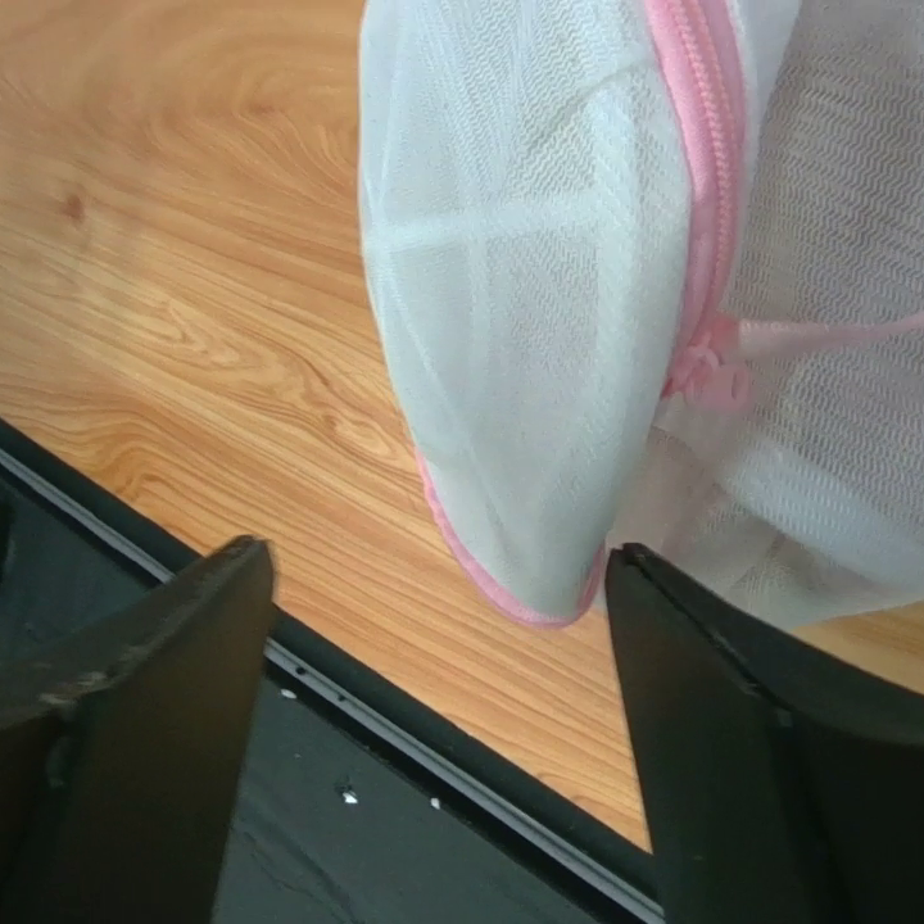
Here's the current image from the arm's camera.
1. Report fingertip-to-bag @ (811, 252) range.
~0.081 m
